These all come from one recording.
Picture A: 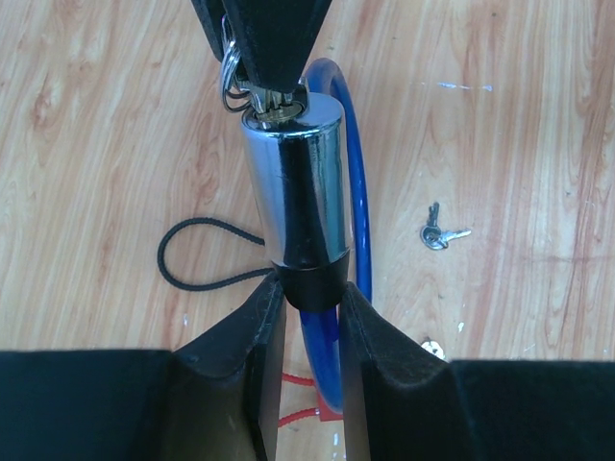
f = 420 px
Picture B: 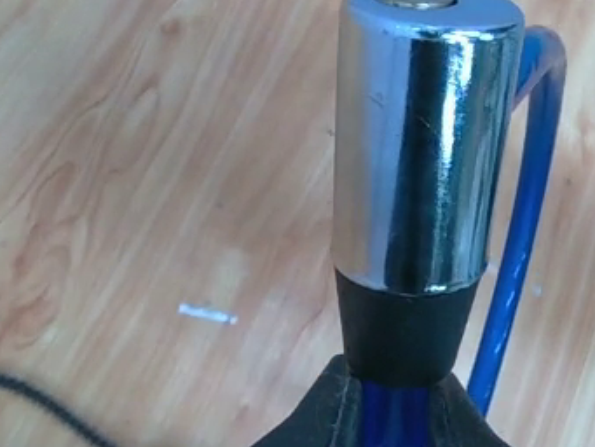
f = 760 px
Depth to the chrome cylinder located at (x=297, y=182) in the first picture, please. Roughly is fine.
That's 0.09 m.
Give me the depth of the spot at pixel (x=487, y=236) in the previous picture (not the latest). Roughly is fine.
I'd estimate 0.31 m.
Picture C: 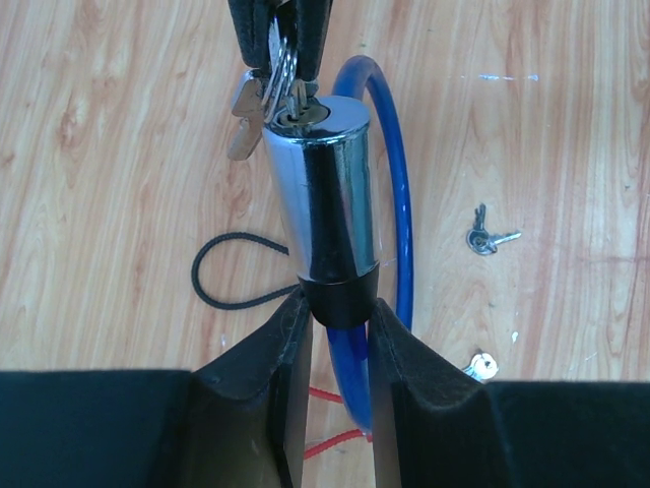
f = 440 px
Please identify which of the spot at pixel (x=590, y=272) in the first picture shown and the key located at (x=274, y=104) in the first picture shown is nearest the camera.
The key located at (x=274, y=104) in the first picture shown, it seems.
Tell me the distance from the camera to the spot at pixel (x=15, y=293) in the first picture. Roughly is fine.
0.38 m or so.
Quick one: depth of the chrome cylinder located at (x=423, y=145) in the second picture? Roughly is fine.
That's 0.10 m.
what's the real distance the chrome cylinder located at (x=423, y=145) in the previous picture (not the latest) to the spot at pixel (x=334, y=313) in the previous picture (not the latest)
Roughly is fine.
It comes to 0.27 m.
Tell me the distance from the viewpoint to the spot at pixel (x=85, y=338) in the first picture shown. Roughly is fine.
Roughly 0.36 m.
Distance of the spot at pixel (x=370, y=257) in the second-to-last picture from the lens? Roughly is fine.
It's about 0.11 m away.
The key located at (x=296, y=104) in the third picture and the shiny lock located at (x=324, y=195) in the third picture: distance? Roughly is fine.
Roughly 0.02 m.
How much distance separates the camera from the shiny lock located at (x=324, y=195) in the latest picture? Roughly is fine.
0.09 m, roughly.
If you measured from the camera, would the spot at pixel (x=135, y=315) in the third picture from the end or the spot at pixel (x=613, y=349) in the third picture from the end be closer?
The spot at pixel (x=613, y=349) in the third picture from the end is nearer.
